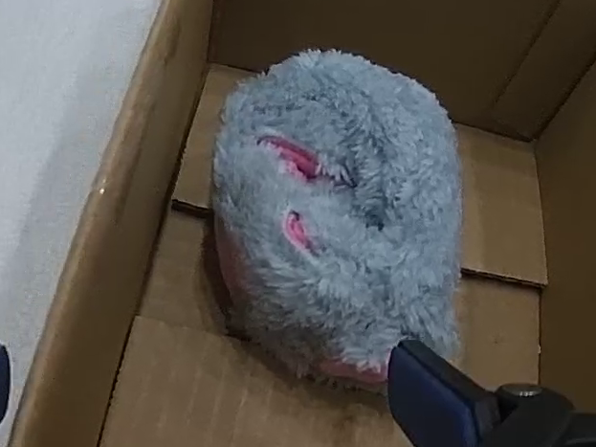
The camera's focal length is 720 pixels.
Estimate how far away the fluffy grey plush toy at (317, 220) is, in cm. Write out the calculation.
True size ≈ 6.4 cm
Edges: (215, 220), (461, 220)
Size in the image = 461 - 215 = 246 px
Distance from the camera = focal length × true size / size in the image = 720 × 6.4 / 246 = 18.7 cm
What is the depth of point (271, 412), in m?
0.197
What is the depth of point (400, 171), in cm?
17.5
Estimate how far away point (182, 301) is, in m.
0.218
